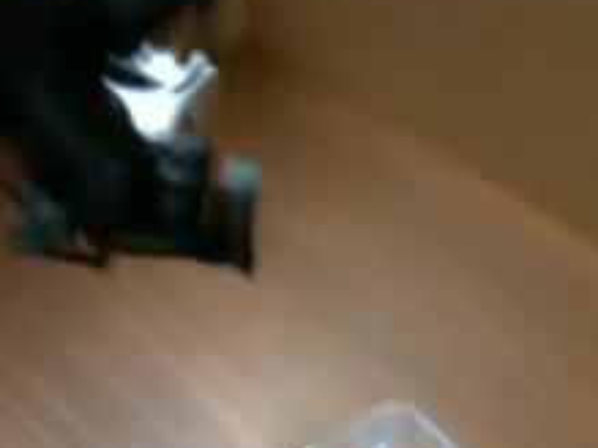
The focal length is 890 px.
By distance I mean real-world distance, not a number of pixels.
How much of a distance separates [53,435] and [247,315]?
183 mm

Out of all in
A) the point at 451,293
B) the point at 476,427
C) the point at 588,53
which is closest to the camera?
the point at 476,427

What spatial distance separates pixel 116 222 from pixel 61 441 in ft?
0.942

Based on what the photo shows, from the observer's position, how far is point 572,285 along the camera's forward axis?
31.00 inches

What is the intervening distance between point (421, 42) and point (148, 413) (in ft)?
1.443

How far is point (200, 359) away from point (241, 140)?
1.033 ft

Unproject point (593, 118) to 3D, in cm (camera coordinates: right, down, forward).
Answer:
(25.5, -9.2, 74.7)

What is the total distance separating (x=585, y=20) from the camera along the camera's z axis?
70.9 centimetres

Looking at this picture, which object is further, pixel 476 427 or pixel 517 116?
pixel 517 116

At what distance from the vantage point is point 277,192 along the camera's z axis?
921mm

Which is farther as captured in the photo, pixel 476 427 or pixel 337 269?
pixel 337 269

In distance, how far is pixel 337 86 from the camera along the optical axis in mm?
1046

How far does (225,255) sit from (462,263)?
1.224 ft

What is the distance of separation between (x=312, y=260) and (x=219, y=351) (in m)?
0.134

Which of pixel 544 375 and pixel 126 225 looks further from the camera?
pixel 544 375

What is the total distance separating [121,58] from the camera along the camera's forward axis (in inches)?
17.60

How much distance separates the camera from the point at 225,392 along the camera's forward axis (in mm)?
726

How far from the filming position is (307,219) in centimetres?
88.7

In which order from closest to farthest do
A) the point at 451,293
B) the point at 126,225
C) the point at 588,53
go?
the point at 126,225 → the point at 588,53 → the point at 451,293

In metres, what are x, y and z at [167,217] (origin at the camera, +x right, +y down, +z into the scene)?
(-0.066, -0.002, 0.491)

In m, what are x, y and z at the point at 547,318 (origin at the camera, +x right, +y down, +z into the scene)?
(0.220, 0.082, 0.759)

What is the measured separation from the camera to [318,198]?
0.913 metres

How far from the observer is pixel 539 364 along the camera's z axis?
28.24 inches
